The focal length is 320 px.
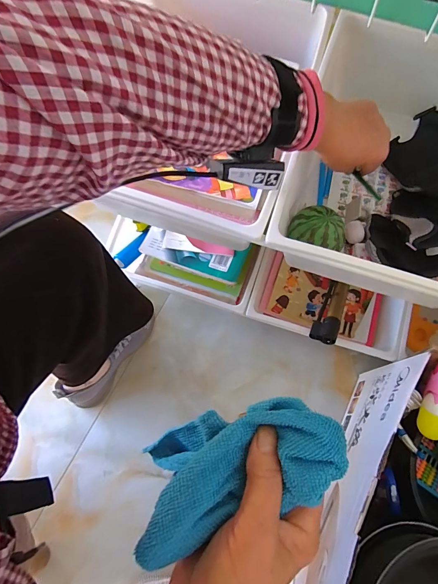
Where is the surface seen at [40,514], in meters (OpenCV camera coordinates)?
(-0.311, 0.400, 0.605)

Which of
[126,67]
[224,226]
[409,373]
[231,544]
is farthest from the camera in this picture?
[409,373]

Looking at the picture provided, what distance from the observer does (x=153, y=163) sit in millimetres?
233

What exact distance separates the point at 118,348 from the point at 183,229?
0.32m

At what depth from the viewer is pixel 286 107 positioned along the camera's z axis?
268 millimetres

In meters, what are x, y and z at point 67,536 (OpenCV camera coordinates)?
(-0.262, 0.436, 0.592)

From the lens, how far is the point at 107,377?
645 millimetres

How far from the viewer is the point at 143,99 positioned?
0.647 feet

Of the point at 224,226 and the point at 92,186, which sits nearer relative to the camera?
the point at 92,186

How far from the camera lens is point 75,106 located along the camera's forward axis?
0.541 feet

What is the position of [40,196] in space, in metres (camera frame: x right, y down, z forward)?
(-0.102, -0.056, 0.205)

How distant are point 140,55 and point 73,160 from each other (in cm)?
6.7

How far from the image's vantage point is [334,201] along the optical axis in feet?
1.48

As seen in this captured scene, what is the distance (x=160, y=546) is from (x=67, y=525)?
57.6 cm

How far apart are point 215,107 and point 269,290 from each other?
419 mm

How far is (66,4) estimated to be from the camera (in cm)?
16.2

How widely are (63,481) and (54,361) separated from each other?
0.37 m

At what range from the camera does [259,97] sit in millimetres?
238

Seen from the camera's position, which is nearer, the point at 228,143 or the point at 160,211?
the point at 228,143

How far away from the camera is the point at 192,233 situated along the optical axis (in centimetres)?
44.9

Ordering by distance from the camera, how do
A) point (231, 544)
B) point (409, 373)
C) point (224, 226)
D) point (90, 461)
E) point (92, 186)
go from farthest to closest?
point (90, 461)
point (409, 373)
point (224, 226)
point (92, 186)
point (231, 544)

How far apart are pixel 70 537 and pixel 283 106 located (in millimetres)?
745

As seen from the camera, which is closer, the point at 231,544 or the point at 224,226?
the point at 231,544
